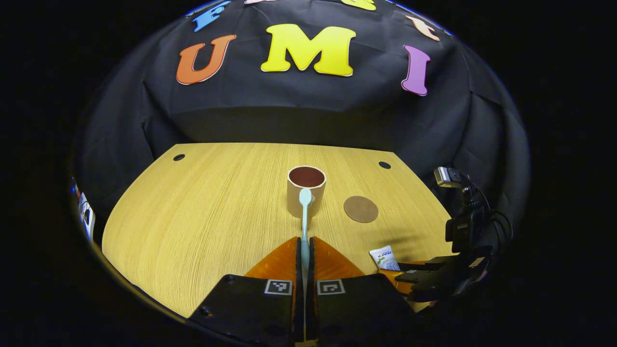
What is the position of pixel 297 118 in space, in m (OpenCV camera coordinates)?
(-0.041, -0.257, 0.559)

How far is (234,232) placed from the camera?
312 mm

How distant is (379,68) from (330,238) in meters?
0.679

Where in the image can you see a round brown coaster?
(360, 209)

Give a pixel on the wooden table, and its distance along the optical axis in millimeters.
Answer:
(193, 217), 317 millimeters

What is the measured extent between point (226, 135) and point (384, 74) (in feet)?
2.318

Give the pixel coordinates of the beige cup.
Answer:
(294,198)

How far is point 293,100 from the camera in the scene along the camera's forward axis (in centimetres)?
50.5

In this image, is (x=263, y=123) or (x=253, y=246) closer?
(x=253, y=246)

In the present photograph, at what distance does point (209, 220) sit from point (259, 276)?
1.111ft

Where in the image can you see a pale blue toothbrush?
[304,217]

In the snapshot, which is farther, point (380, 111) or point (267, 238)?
point (380, 111)

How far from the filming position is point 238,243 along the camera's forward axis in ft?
0.956

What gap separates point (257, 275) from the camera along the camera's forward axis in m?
0.075

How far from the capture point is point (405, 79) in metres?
0.417

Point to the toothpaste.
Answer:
(384, 258)

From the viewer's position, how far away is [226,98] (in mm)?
468

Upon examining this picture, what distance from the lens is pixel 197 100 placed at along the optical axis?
0.444 meters

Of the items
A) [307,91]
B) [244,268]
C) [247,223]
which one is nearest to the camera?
[244,268]

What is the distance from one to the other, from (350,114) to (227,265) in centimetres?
66.6

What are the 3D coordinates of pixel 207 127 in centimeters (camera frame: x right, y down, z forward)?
(-43.1, -24.3, 53.2)

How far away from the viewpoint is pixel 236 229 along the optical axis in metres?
0.322
